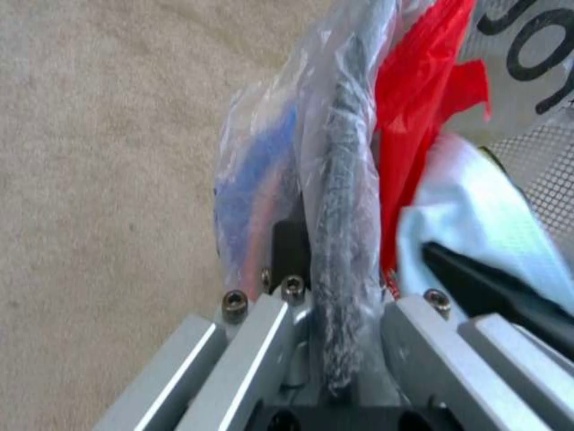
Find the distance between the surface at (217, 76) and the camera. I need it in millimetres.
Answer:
Close to 631 mm.
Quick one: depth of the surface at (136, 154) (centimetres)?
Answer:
Somewhere near 50.5 cm.
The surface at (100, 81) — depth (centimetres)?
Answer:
Maybe 51.9 cm.
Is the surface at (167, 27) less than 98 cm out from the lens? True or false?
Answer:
True
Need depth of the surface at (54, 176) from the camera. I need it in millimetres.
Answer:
That's 443 mm.
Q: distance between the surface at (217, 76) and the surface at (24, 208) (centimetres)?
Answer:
About 37.8 cm.
